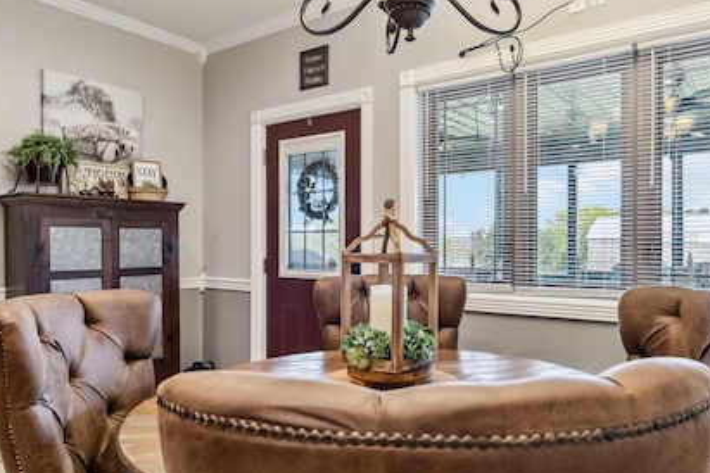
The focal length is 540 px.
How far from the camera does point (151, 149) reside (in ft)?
14.3

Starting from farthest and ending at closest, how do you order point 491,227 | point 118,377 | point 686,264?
point 491,227 → point 686,264 → point 118,377

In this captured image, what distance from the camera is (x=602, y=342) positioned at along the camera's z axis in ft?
8.15

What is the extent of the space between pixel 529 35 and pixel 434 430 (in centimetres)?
274

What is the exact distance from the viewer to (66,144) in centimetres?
358

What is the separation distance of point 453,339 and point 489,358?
1.40 feet

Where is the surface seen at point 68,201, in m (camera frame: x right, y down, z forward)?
(-1.69, -0.20, 3.48)

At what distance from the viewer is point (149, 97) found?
437 centimetres

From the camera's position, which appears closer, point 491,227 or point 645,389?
point 645,389

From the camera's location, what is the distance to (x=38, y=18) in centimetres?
385

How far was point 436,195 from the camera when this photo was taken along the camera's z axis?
3.22m

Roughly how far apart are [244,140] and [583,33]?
2641mm

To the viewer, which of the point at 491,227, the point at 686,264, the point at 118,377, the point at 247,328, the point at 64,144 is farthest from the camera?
the point at 247,328

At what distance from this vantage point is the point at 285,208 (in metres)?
4.12

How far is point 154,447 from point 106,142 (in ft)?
10.8

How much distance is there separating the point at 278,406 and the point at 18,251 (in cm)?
349

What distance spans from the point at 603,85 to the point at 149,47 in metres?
3.36

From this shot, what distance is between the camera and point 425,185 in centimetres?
327

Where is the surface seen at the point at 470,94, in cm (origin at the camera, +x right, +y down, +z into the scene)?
(67, -81, 310)

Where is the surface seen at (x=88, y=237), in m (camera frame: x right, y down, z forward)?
(-1.62, 0.02, 3.58)

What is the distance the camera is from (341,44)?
371 cm

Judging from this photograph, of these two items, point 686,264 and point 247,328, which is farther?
point 247,328

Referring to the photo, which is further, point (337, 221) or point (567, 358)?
point (337, 221)
